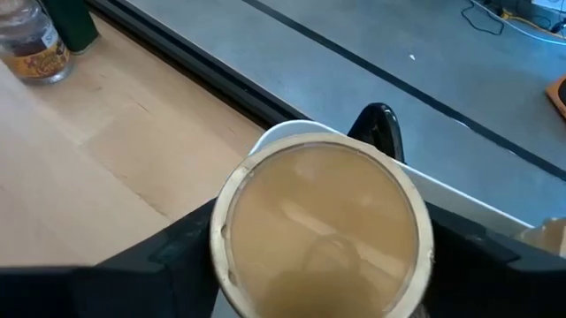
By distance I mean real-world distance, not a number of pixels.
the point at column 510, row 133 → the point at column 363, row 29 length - 99 cm
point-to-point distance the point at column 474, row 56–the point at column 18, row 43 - 213 cm
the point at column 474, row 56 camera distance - 174 cm
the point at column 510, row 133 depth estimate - 145 cm
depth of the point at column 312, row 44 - 162 cm
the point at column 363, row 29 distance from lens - 175 cm
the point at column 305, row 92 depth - 143 cm
